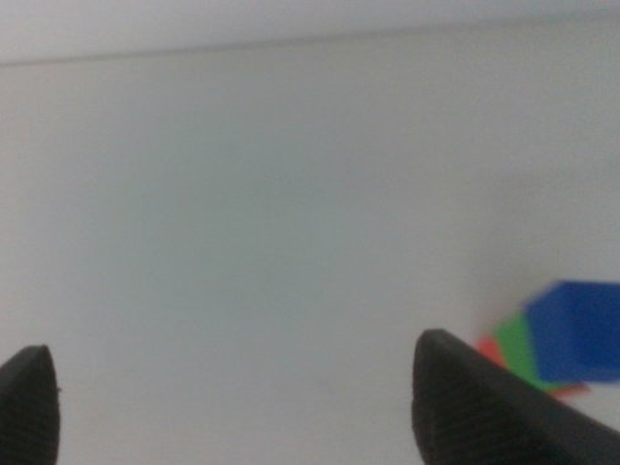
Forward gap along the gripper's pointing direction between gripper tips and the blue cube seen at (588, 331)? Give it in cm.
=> About 17.8 centimetres
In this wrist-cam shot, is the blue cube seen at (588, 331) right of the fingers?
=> Yes
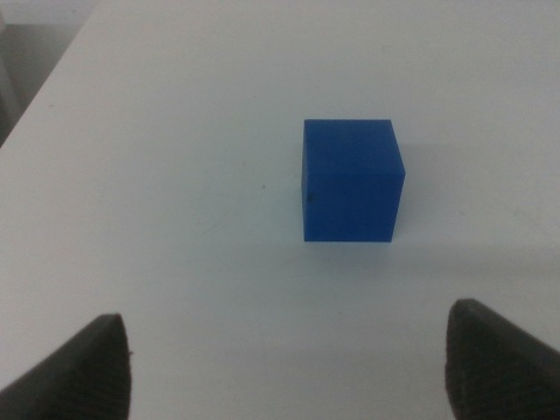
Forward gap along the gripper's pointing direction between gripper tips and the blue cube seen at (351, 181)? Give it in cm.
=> About 14.6 centimetres
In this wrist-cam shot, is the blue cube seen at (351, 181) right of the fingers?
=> Yes
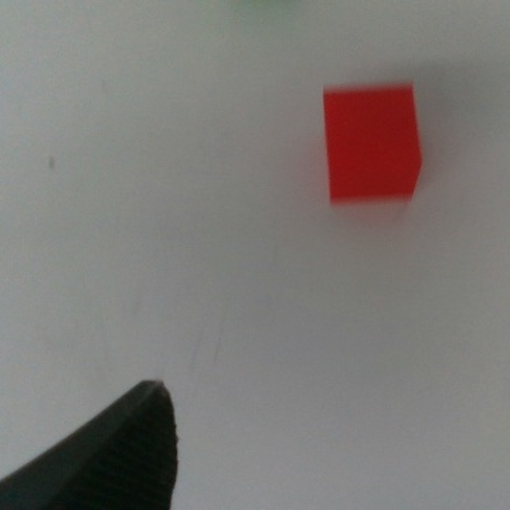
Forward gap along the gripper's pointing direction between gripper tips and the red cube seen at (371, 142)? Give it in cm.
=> About 23.7 centimetres
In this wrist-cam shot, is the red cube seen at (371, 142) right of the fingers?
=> Yes
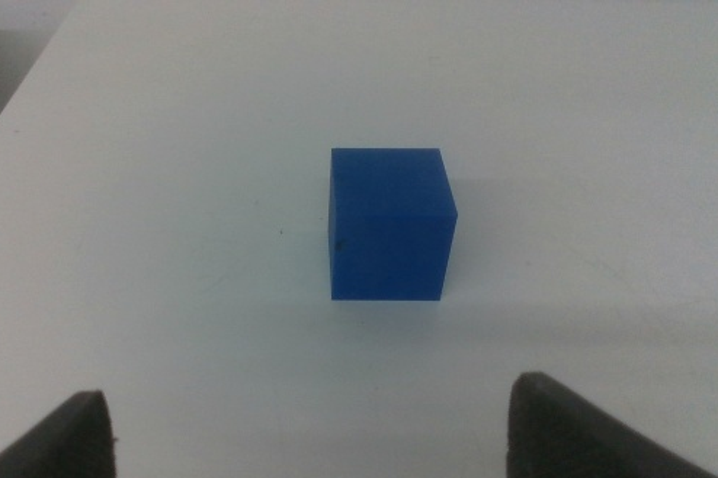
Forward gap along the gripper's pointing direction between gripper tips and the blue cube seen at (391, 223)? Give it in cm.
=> About 14.4 centimetres
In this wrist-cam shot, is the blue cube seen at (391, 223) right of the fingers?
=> Yes
